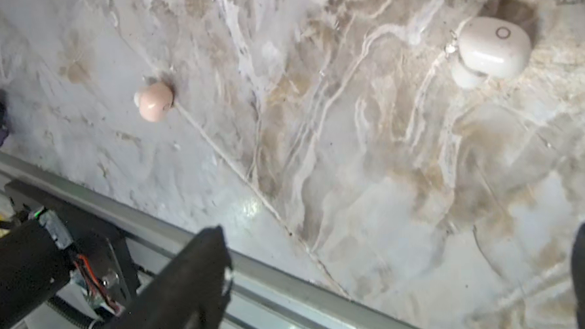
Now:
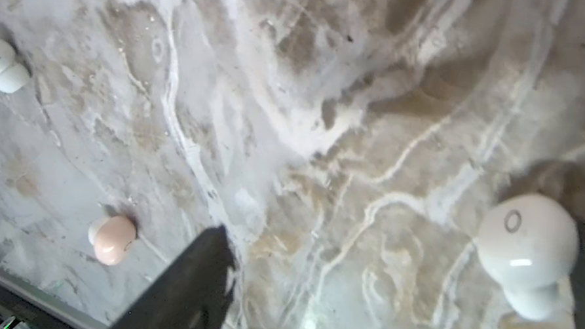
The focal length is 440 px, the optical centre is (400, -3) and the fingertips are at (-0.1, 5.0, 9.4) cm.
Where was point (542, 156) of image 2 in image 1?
out of view
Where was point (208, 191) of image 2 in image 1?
[240, 48]
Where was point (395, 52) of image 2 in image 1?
out of view
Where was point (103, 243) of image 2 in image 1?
[146, 99]
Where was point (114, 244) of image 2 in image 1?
[155, 101]
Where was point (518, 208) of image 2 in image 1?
[487, 21]
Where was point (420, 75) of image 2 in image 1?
out of view
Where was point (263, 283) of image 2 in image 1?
[275, 129]
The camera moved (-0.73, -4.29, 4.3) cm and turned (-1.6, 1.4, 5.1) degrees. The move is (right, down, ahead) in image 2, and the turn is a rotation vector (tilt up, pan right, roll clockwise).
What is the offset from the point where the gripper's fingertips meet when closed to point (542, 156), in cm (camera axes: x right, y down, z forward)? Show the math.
Same point in image 1: out of view, so can't triangulate
Depth: about 9.2 cm
Right of the camera: about 3.0 cm
Down from the camera: about 3.1 cm
Offset = (right, down, depth) - fingertips = (3.0, 3.1, 9.2) - (-0.1, 5.0, 9.4) = (3.1, -1.9, -0.2) cm
Between the fingers? no
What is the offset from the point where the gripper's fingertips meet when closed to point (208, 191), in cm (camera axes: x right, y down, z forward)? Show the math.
Same point in image 1: (240, 48)
Lens distortion: small
With the camera's turn undone = (240, 48) rotated by (1.6, -1.4, -5.1) degrees = (233, 51)
Disparity in y = 51 - 191 = -140 px
Pixels from centre = 51 - (-3) = 54 px
Depth = (focal length * move down - pixels from centre * move ahead) / disparity = (440 * (-4.29) - 54 * 4.3) / (-140) = (-1887.6 - 232.2) / (-140) = -2119.8 / (-140) = 15.1 cm
Right of the camera: about -6.6 cm
Down from the camera: about 6.2 cm
Offset = (right, down, depth) - fingertips = (-6.6, 6.2, 15.1) - (-0.1, 5.0, 9.4) = (-6.5, 1.2, 5.7) cm
Between the fingers? no
